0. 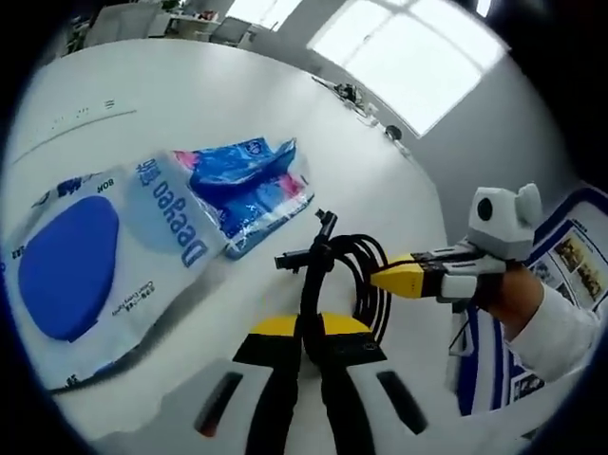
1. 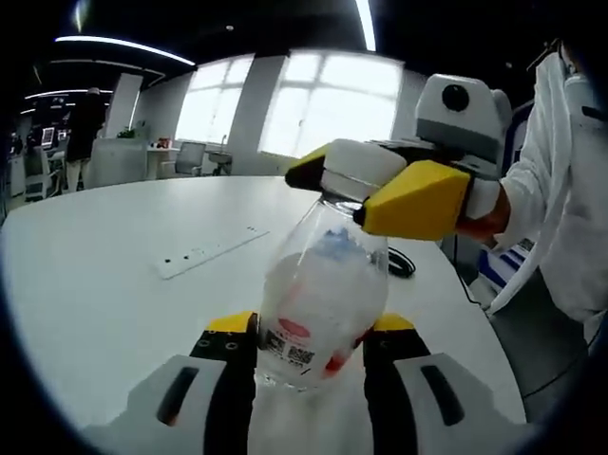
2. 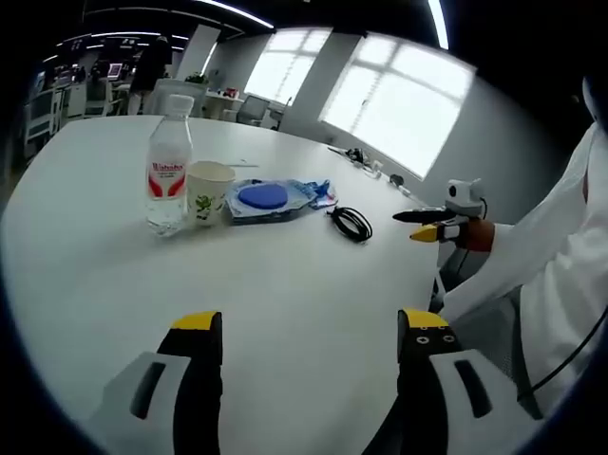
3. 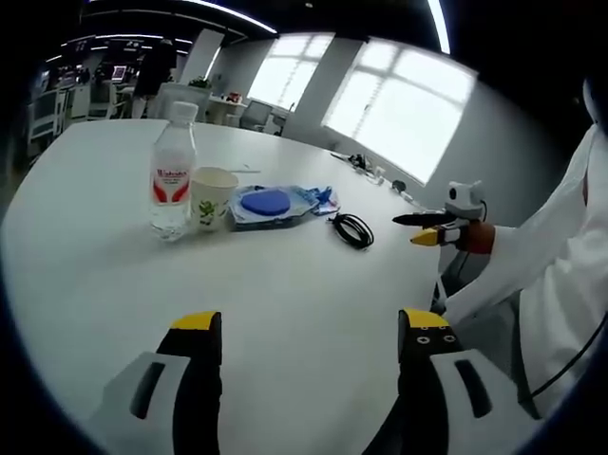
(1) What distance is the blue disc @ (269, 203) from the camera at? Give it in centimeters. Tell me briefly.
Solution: About 39.3 cm from the camera.
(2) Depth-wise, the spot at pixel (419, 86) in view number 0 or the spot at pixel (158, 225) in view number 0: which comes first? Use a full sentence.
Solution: The spot at pixel (158, 225) in view number 0 is nearer the lens.
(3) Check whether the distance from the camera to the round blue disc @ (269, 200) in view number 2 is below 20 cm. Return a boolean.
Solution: false
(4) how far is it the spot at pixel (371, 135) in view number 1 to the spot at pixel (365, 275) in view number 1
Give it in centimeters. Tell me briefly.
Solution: Looks like 253.0 cm.
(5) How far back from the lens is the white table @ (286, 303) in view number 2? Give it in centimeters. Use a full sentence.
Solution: The camera is 23.0 cm from the white table @ (286, 303) in view number 2.
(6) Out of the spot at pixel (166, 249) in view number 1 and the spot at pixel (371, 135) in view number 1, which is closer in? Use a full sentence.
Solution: That would be the spot at pixel (166, 249) in view number 1.
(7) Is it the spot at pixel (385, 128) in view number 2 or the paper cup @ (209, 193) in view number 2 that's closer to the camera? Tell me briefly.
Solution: Going with the paper cup @ (209, 193) in view number 2.
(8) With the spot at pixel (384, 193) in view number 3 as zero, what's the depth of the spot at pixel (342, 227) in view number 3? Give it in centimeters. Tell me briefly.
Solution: Around -63.4 cm, I think.
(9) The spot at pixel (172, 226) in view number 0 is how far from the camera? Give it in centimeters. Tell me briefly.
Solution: About 9.1 cm.
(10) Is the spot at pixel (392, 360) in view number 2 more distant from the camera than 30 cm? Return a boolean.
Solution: false
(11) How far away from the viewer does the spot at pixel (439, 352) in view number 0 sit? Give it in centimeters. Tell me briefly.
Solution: 22.3 cm, roughly.
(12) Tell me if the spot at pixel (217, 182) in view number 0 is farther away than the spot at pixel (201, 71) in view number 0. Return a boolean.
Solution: false
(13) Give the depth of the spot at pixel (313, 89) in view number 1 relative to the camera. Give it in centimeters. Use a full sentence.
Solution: The spot at pixel (313, 89) in view number 1 sits about 229.5 cm away.
